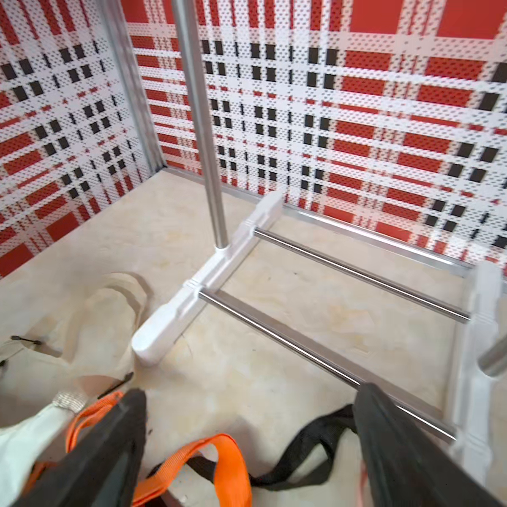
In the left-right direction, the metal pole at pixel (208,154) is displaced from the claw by 56 millimetres left.
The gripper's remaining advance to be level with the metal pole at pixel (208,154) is 318 millimetres.
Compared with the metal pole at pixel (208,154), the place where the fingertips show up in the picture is lower.
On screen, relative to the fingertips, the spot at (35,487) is lower.
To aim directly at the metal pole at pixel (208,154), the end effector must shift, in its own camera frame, up.
